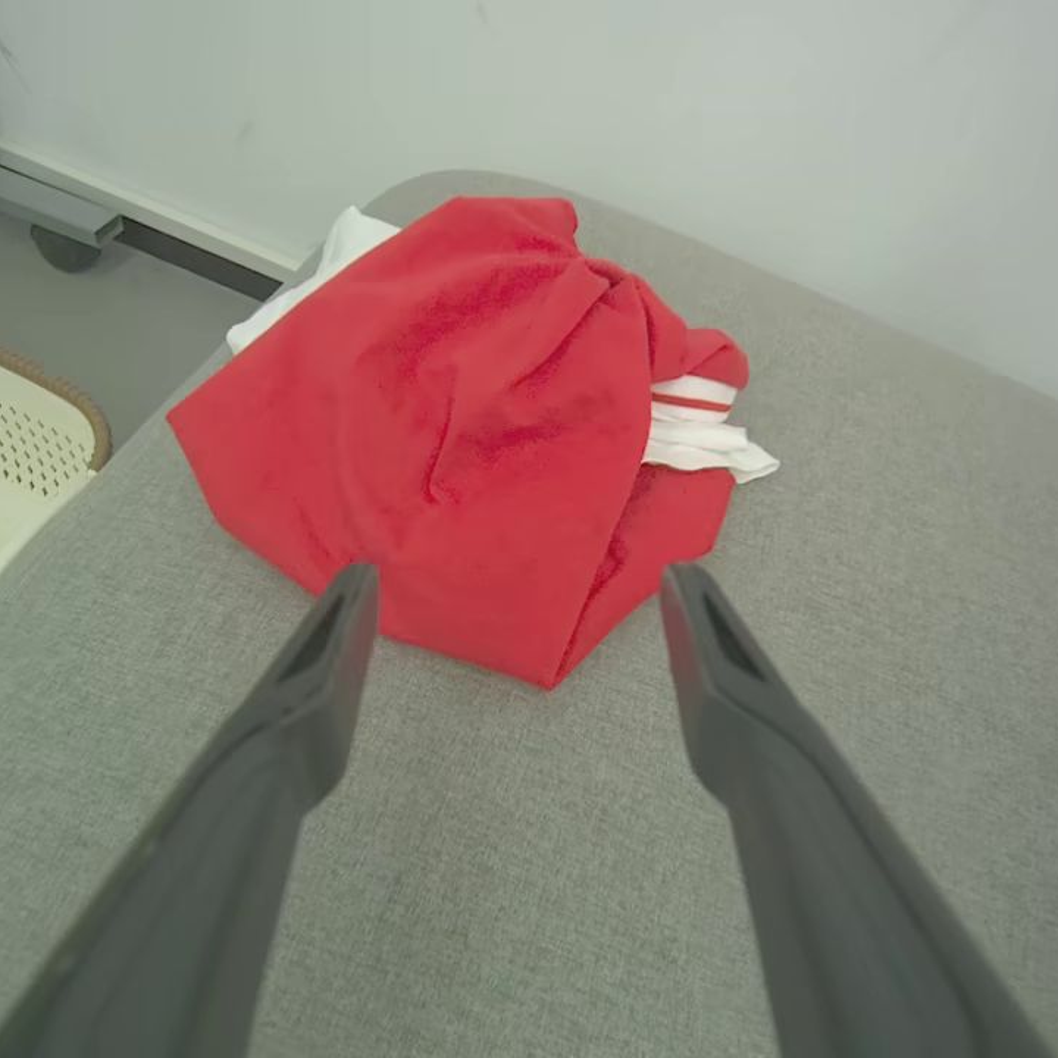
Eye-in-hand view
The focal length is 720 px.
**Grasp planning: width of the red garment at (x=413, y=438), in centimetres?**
About 15.0 cm across.

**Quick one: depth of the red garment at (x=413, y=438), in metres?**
Roughly 0.223 m from the viewpoint.

